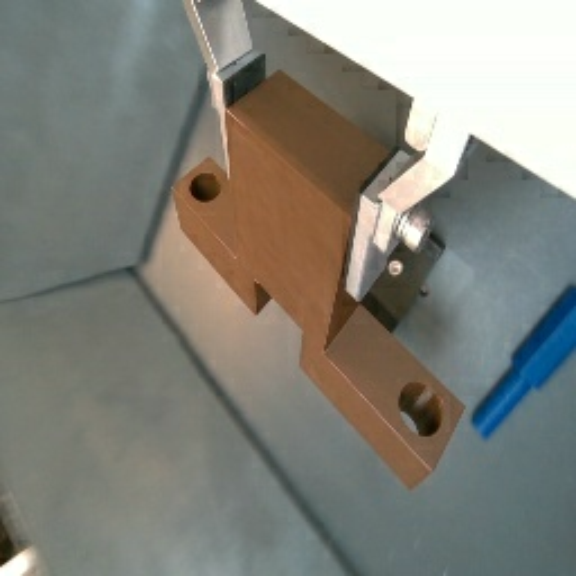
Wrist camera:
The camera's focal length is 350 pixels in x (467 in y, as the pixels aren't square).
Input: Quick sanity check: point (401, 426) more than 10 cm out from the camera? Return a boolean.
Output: true
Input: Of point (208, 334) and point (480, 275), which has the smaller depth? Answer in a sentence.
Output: Of point (208, 334) and point (480, 275), the lower depth value goes to point (480, 275).
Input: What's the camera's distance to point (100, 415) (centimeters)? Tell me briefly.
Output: The camera is separated from point (100, 415) by 37.5 cm.
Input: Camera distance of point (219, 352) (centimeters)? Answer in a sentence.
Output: From the viewpoint of this photo, point (219, 352) is 39.2 cm away.
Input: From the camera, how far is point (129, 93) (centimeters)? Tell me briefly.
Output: Looking through the camera, point (129, 93) is about 35.5 cm away.
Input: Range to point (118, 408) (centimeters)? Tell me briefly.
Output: Point (118, 408) is at a depth of 37.9 cm.
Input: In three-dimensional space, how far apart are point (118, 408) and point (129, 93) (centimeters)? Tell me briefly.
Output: The 3D distance between point (118, 408) and point (129, 93) comes to 24.9 cm.
